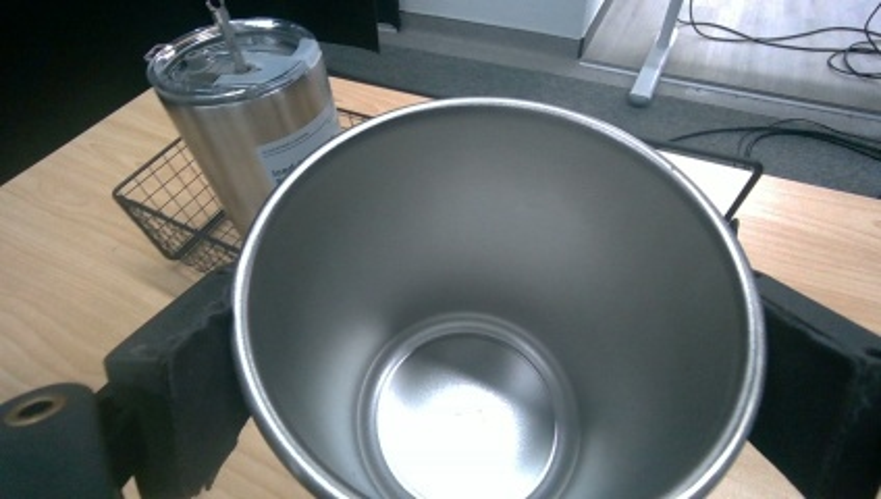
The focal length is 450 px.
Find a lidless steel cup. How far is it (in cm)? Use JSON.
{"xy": [499, 312], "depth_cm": 11.8}
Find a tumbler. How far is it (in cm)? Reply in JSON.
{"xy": [244, 102], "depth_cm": 21.7}
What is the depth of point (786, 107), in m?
1.438
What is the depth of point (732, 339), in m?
0.070
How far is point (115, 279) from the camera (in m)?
0.360
